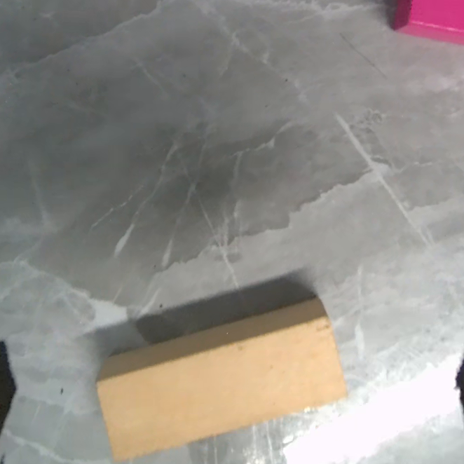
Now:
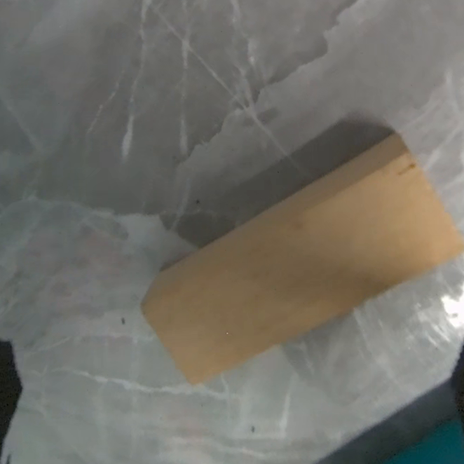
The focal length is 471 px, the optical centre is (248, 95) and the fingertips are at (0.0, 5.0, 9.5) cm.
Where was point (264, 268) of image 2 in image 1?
[203, 374]
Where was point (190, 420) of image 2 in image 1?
out of view
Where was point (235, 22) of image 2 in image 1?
[232, 184]
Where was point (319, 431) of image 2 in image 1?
out of view
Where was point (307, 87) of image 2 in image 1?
[267, 246]
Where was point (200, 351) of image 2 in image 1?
[132, 432]
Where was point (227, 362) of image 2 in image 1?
[150, 447]
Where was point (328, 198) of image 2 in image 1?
[266, 334]
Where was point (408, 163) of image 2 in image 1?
[325, 324]
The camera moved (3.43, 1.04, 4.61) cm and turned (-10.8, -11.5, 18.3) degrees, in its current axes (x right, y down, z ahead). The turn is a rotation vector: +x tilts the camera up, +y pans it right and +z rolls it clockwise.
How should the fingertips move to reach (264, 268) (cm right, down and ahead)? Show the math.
Same point in image 1: (203, 374)
Lens distortion: small
Without the rotation = (203, 374) rotated by (10.8, 11.5, -18.3) degrees = (367, 255)
Parallax in x = 367 − 264 = 103 px
Pixels from centre = 367 − 248 = 119 px
Depth = (focal length × move right − pixels from centre × move ahead) / parallax = (471 × 3.43 − 119 × 4.61) / 103 = (1615.53 − 548.59) / 103 = 1066.94 / 103 = 10.4 cm
Right of the camera ≈ 0.4 cm
Down from the camera ≈ 3.6 cm
Offset = (right, down, depth) − fingertips = (0.4, 3.6, 10.4) − (0.0, 5.0, 9.5) = (0.4, -1.4, 0.9) cm
Would closing now pinch that exact spot? maybe
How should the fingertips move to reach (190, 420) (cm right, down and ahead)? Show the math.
Same point in image 1: out of view, so can't triangulate
Depth by eye ≈ 13.9 cm
Right of the camera ≈ -1.7 cm
Down from the camera ≈ 9.0 cm
Offset = (right, down, depth) − fingertips = (-1.7, 9.0, 13.9) − (0.0, 5.0, 9.5) = (-1.7, 4.0, 4.4) cm
Would closing now pinch that exact spot? no
